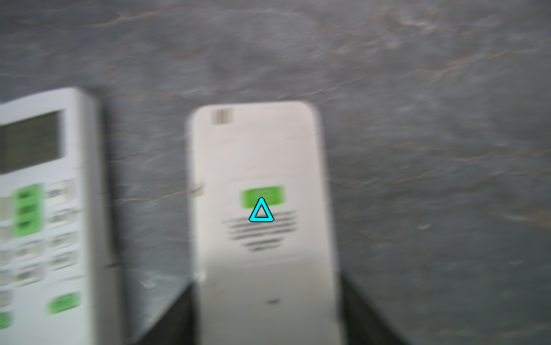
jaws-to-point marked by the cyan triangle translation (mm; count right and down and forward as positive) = [-2, -41, +0]
